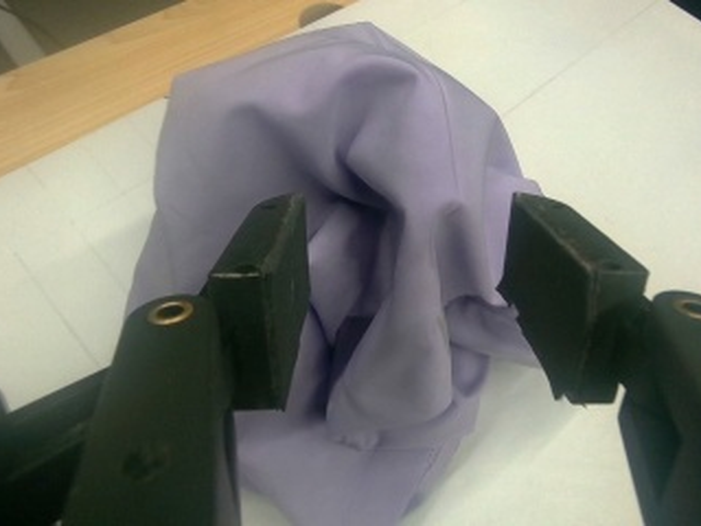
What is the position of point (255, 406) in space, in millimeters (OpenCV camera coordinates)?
(-17, 26, 86)

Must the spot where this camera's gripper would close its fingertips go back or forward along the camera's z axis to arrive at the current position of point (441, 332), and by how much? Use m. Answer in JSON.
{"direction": "forward", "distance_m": 0.035}

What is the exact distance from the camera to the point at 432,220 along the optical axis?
0.405ft

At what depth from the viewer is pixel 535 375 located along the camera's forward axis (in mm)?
240

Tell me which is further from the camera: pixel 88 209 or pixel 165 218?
pixel 88 209

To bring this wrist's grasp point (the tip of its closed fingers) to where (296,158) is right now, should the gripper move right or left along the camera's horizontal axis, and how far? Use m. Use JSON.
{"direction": "left", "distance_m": 0.028}

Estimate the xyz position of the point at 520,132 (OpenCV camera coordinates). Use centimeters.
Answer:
(11.6, -8.9, 31.7)

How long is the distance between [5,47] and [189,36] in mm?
1149

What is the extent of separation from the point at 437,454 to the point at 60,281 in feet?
0.669

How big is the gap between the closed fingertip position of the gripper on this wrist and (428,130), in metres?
0.038

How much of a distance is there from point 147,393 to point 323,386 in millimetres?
125

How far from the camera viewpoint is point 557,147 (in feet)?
1.027

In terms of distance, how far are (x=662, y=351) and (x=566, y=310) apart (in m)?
0.019

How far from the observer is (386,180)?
127 mm

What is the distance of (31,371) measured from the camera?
22.9 cm

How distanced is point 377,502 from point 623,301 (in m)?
0.146

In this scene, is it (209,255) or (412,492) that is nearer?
(209,255)

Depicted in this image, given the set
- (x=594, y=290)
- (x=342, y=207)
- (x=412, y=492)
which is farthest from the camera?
(x=412, y=492)

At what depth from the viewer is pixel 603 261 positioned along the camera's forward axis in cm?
7.9

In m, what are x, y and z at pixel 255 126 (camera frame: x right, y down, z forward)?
(-0.026, -0.038, 0.133)

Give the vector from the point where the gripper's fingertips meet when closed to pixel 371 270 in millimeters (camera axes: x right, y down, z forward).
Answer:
(-5, 7, 58)

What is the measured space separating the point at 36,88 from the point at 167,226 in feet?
0.881

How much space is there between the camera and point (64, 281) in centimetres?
25.1

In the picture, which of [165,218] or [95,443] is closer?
[95,443]

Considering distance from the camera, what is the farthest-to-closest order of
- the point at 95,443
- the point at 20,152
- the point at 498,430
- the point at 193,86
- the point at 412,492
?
the point at 20,152 → the point at 498,430 → the point at 412,492 → the point at 193,86 → the point at 95,443

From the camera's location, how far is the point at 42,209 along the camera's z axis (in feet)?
0.883

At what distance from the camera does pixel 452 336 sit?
0.196 metres
